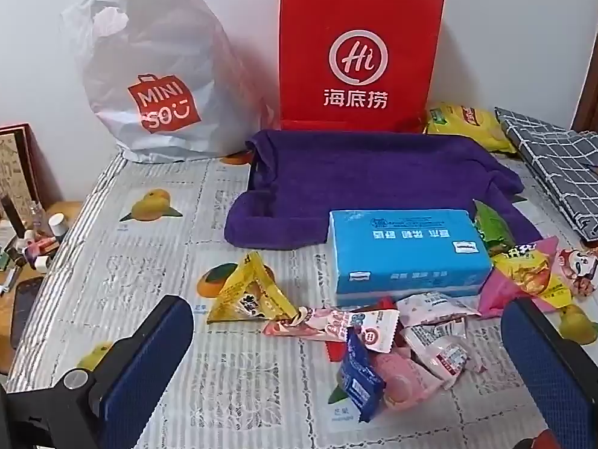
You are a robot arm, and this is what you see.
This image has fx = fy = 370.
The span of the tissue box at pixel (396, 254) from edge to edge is 0.09 m.
